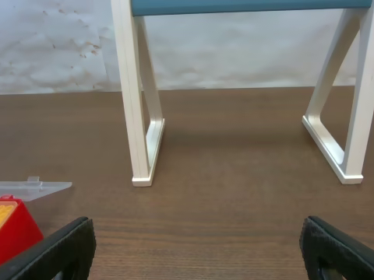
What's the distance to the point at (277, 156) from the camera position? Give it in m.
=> about 0.39 m
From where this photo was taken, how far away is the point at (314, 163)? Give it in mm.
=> about 374 mm
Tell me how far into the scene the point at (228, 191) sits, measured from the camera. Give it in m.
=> about 0.34 m
